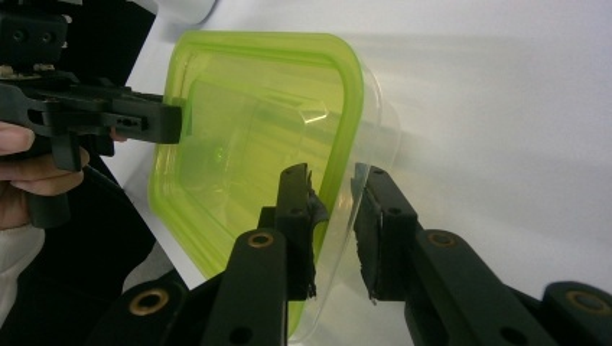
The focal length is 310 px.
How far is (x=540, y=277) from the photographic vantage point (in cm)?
10.4

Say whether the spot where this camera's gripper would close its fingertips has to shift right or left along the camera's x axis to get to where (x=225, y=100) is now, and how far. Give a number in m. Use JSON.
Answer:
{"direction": "left", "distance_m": 0.055}

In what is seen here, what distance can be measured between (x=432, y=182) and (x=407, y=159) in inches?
0.64

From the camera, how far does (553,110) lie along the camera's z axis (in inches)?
4.49

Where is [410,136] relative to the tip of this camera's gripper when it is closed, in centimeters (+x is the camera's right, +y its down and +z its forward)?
(4.1, -2.4, 3.6)

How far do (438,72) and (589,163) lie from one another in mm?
70

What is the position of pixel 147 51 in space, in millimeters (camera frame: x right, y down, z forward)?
(-219, -169, 434)

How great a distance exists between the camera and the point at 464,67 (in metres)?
0.14

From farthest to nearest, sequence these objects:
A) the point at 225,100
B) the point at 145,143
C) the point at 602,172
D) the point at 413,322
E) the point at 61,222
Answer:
1. the point at 145,143
2. the point at 61,222
3. the point at 225,100
4. the point at 602,172
5. the point at 413,322

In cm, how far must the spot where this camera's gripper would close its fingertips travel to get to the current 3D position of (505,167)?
6.9

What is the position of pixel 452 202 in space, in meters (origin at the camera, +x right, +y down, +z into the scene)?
(0.060, 0.012, 0.128)

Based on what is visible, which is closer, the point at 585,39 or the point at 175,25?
the point at 585,39

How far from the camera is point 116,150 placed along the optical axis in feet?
1.34

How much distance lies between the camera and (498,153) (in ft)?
0.40

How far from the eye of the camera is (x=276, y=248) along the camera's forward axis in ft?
0.21

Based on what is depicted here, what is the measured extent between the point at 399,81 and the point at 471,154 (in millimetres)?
54

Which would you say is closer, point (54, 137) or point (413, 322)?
point (413, 322)

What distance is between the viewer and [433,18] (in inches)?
6.14

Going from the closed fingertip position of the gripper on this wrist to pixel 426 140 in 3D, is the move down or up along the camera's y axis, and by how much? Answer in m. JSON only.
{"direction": "up", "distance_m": 0.021}

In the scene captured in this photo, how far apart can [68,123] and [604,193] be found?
0.24m

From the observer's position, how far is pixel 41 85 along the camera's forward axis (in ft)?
0.61

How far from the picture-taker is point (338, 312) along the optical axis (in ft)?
0.49

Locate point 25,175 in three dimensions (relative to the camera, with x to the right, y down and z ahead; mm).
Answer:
(-181, 2, 201)

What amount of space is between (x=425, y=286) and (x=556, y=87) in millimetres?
104

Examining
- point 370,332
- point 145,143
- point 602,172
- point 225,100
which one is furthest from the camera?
point 145,143

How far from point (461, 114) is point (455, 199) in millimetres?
37
